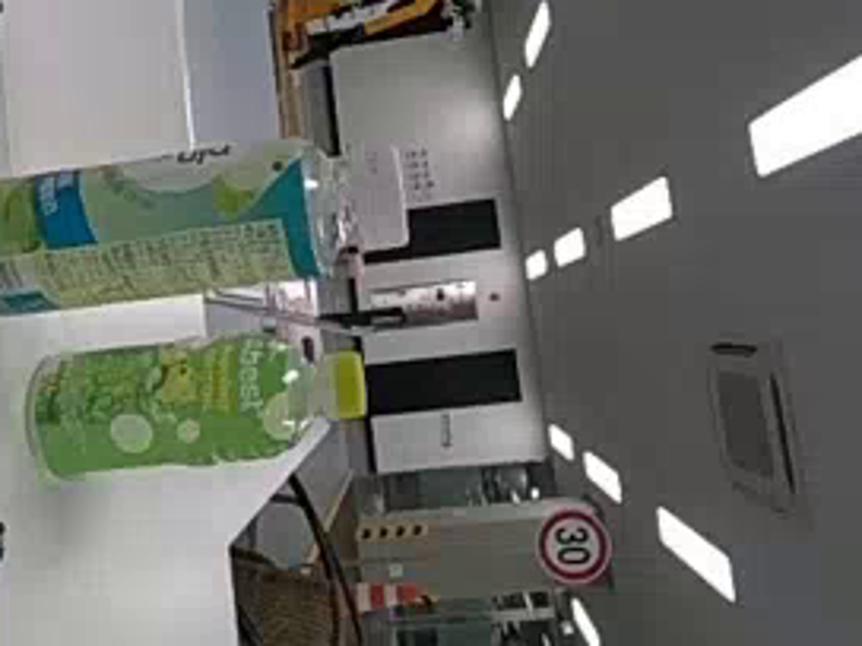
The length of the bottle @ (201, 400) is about 15.1 cm.
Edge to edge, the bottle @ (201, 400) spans 5.2 cm.
